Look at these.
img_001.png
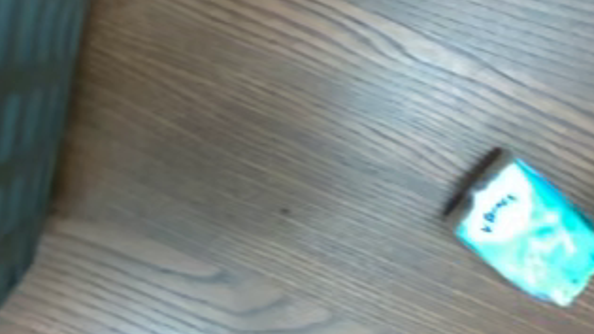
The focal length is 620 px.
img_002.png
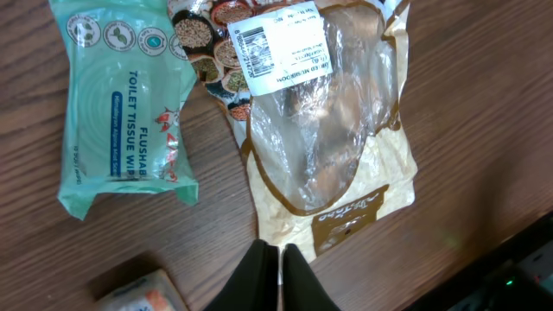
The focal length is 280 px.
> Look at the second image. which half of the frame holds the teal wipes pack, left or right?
left
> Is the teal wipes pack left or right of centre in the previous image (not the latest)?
right
